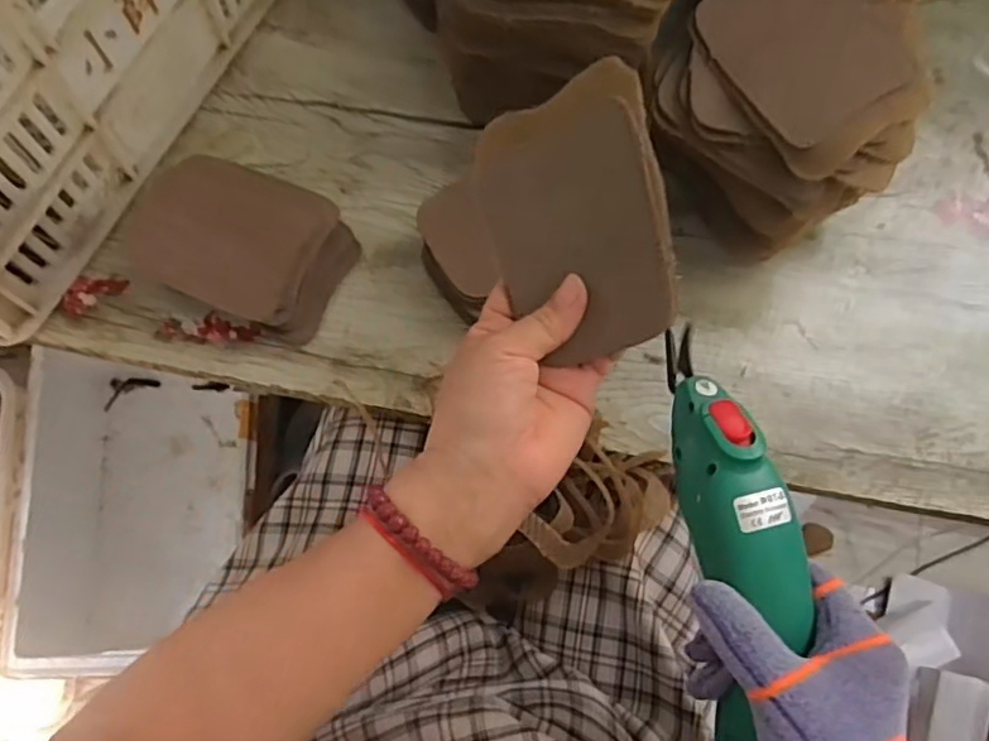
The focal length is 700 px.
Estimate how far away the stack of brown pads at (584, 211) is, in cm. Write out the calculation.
Endpoints: (551, 98), (612, 359)
Actual span ≈ 12.9 cm
Span in pixels = √((612 − 551)² + (359 − 98)²) = 268 px
Depth = focal length × actual span ÷ span in pixels = 700 × 12.9 ÷ 268 = 33.7 cm
